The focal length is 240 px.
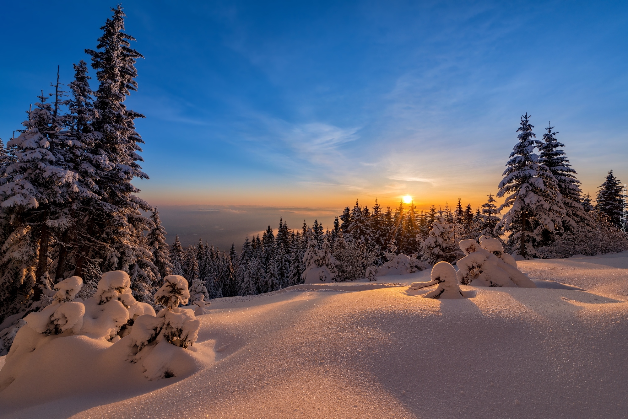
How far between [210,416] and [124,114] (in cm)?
1630

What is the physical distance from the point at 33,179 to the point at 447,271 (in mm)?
15481

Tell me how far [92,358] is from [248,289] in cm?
3884

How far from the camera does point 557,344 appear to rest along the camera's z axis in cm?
303

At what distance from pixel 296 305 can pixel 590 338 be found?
19.9ft

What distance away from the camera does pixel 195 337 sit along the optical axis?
443 cm

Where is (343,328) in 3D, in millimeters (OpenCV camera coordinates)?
(516, 2114, 4316)

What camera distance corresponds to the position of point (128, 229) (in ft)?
40.9

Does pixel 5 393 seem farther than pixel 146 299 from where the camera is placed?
No

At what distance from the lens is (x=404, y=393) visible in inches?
107

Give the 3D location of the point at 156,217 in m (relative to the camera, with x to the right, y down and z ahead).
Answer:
(-12.67, 0.61, 19.59)

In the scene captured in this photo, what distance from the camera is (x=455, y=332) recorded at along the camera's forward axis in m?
3.57

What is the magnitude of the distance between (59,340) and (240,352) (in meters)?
2.92

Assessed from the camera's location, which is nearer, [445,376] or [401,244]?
[445,376]

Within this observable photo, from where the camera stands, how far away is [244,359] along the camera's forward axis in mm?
4094

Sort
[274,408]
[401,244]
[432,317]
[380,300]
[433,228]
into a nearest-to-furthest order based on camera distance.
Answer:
[274,408], [432,317], [380,300], [433,228], [401,244]

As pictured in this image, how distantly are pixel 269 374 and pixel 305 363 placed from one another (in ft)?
1.72

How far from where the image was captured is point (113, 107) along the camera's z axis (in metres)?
12.8

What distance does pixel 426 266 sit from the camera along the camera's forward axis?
18.8 m

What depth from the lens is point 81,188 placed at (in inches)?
417

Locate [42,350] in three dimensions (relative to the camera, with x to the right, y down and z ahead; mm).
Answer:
(-4389, 2282, 3924)

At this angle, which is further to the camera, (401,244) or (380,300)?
(401,244)

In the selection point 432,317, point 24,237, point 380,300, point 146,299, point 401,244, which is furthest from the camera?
point 401,244
